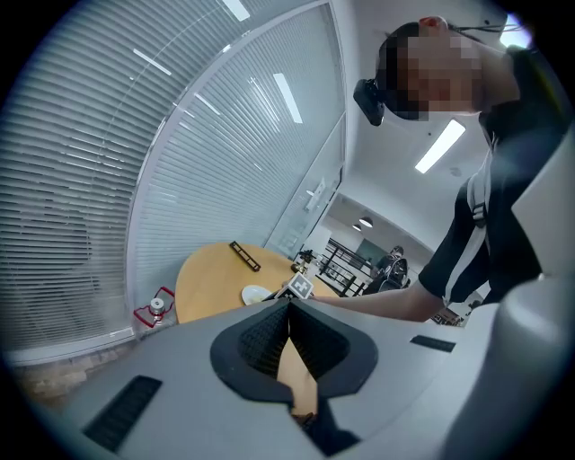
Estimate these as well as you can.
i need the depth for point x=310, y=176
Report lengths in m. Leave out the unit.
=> 1.376
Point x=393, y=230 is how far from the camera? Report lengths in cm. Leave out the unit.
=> 374.9
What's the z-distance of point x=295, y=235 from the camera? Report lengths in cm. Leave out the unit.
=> 208.4
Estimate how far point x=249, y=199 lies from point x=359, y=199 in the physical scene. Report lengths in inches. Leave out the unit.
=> 113.8
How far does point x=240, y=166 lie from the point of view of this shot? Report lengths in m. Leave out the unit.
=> 0.645
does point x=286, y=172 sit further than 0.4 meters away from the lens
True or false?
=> True.
